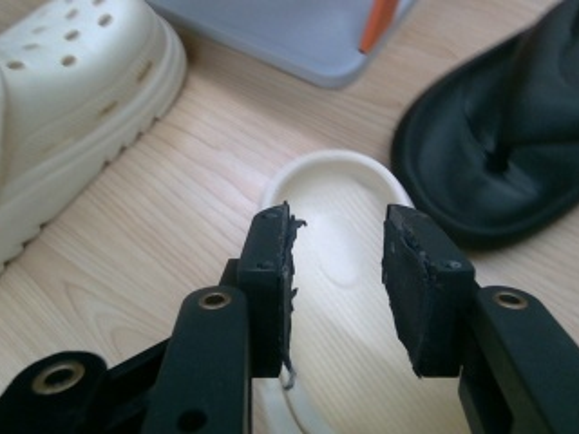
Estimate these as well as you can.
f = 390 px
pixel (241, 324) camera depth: 7 cm
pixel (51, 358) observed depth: 6 cm
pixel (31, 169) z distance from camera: 24 cm
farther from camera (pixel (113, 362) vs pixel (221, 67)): pixel (221, 67)
